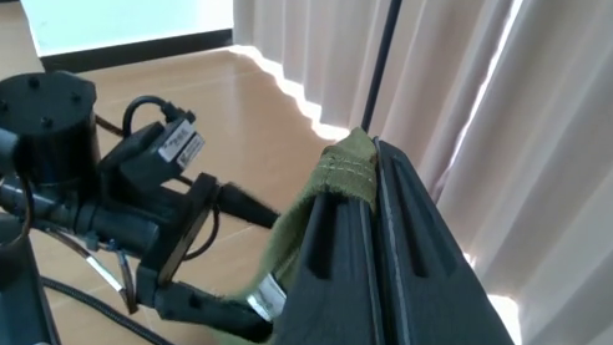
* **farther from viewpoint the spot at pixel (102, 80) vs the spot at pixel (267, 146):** The spot at pixel (102, 80).
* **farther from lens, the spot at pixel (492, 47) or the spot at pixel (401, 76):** The spot at pixel (401, 76).
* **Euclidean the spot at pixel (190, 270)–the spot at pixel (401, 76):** 0.761 meters.
